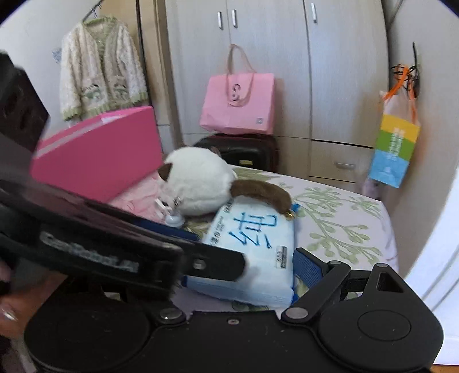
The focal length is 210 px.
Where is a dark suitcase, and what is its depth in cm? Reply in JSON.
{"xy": [257, 152], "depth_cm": 80.8}
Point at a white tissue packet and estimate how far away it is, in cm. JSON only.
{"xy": [247, 227], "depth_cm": 18.7}
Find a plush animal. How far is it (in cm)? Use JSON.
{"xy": [196, 175], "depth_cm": 20.2}
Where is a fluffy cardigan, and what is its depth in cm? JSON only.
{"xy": [102, 78], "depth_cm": 89.0}
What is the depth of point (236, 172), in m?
0.321
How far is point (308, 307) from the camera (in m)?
0.061
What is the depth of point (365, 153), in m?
0.820
